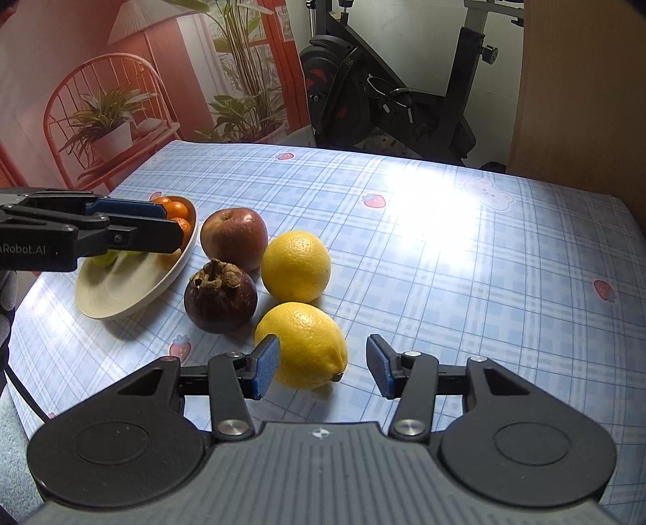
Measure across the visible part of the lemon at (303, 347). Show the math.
Physical size ≈ 5.7 cm
Endpoints: (279, 304), (324, 383)
Size in pixels = √((324 - 279)² + (383 - 304)²) = 91 px
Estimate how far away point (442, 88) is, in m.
0.952
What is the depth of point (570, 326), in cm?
18.7
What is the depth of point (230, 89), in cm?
86.7
